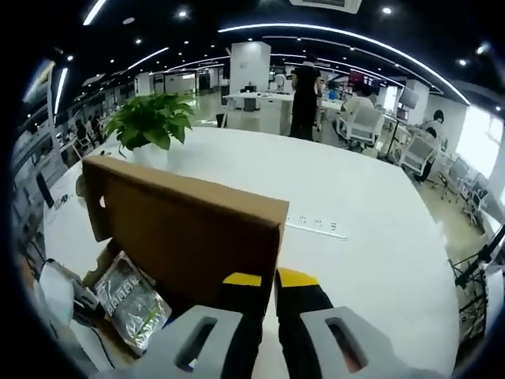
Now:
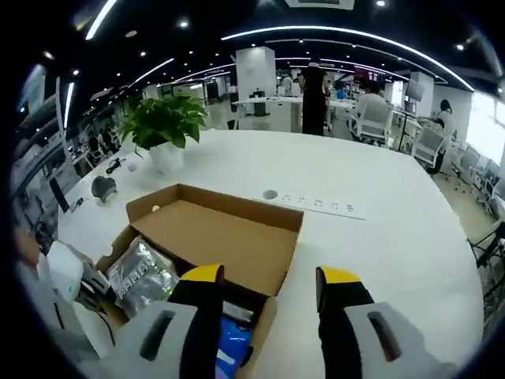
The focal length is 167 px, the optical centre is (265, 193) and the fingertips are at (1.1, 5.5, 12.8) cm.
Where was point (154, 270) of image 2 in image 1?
[139, 289]
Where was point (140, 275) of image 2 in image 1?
[126, 294]
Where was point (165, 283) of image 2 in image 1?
[151, 303]
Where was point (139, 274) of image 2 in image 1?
[125, 293]
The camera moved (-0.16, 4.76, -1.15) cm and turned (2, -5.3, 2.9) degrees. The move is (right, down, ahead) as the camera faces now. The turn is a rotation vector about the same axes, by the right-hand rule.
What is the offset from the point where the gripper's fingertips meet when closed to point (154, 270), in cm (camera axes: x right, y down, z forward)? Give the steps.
Match in image 1: (139, 289)
Lens distortion: too large to triangulate
Depth ≈ 19.0 cm
Right of the camera ≈ -16.9 cm
Down from the camera ≈ 11.7 cm
From the fingertips = (right, down, depth) − fingertips = (-16.9, 11.7, 19.0) − (1.1, 5.5, 12.8) = (-18.0, 6.2, 6.2) cm
Would closing now pinch that exact spot? no
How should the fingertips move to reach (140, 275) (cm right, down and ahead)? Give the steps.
Match in image 1: (126, 294)
Lens distortion: too large to triangulate
Depth ≈ 17.8 cm
Right of the camera ≈ -19.5 cm
Down from the camera ≈ 12.8 cm
From the fingertips = (right, down, depth) − fingertips = (-19.5, 12.8, 17.8) − (1.1, 5.5, 12.8) = (-20.6, 7.3, 5.0) cm
Would closing now pinch that exact spot? no
